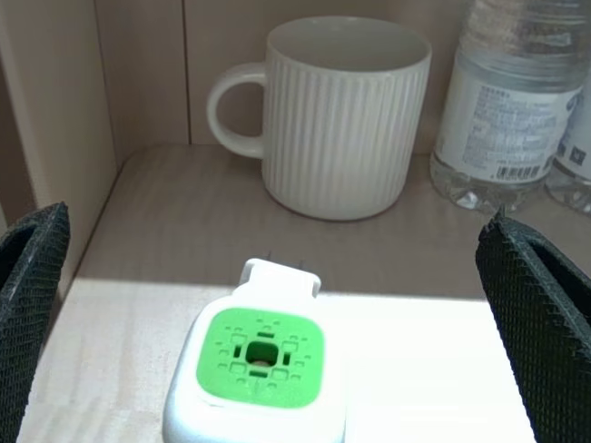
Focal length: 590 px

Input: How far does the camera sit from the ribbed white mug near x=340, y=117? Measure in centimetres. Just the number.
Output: 32.2
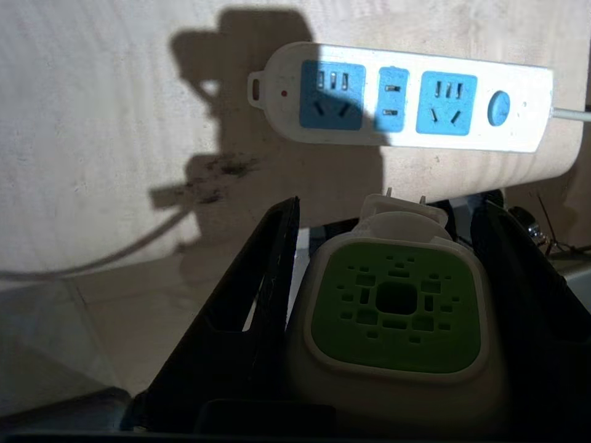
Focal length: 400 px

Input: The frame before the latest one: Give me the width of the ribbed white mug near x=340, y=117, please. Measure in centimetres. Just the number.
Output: 12.3
